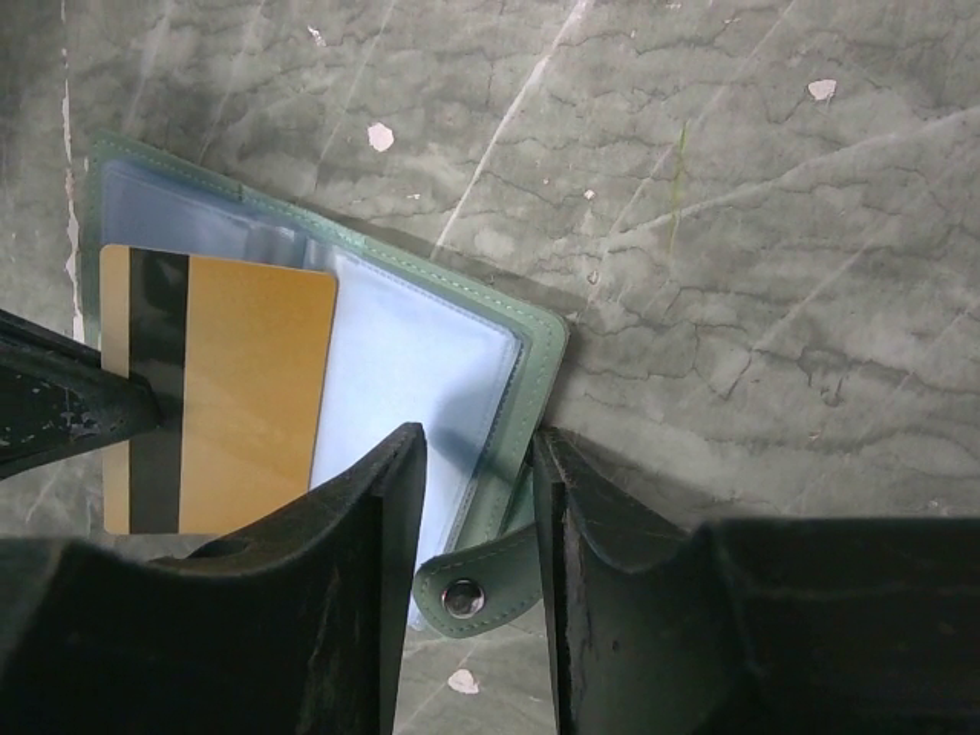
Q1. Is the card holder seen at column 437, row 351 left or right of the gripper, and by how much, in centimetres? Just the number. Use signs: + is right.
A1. -1.3

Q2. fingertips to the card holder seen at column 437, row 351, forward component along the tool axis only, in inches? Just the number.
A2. 0.7

